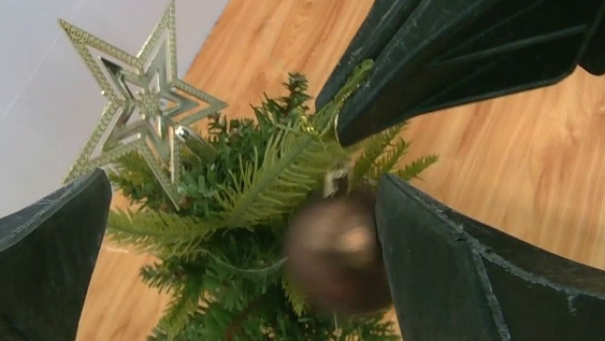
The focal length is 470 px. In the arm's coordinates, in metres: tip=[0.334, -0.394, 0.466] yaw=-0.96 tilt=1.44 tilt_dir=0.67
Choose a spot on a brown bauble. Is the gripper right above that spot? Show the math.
Brown bauble: pixel (335, 267)
Where the gripper would land: (397, 338)
Error right in the picture ≈ 0.020 m, ignoring height (the point only appears left of the landing spot because of the viewpoint)
Error up in the picture ≈ -0.019 m, ignoring height (the point only appears above the landing spot because of the viewpoint)
Picture right, in the arm's axes = (cos(yaw), sin(yaw)) = (cos(-0.96), sin(-0.96)) = (0.574, -0.819)
Picture up, in the arm's axes = (-sin(yaw), cos(yaw)) = (0.819, 0.574)
Move = error right × picture right + error up × picture up = 0.020 × (0.574, -0.819) + (-0.019) × (0.819, 0.574) = (-0.004, -0.027) m
New position = tip + move = (0.334, -0.394) + (-0.004, -0.027) = (0.330, -0.421) m
Length of the move = √((-0.004)² + (-0.027)²) = 0.027 m
Lined up (within 0.02 m)? 0.027 ≥ 0.02, so no
